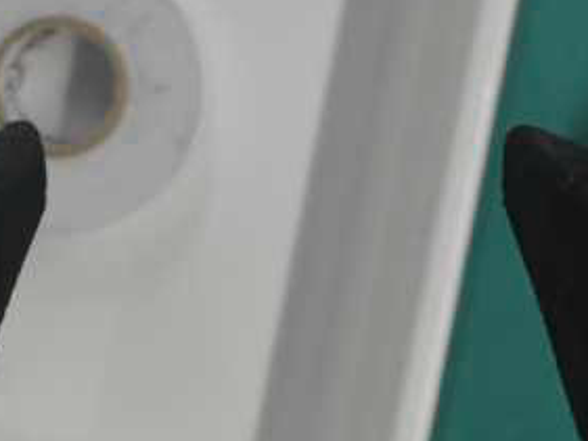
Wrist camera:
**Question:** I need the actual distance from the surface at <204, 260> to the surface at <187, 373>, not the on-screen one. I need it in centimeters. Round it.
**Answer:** 3 cm

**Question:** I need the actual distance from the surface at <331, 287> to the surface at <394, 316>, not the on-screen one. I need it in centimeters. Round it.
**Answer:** 3 cm

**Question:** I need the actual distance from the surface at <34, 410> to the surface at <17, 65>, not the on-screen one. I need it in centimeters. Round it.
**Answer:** 9 cm

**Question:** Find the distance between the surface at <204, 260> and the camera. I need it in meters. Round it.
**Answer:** 0.36 m

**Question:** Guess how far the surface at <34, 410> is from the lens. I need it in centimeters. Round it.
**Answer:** 37 cm

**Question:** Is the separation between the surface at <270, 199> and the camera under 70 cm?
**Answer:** yes

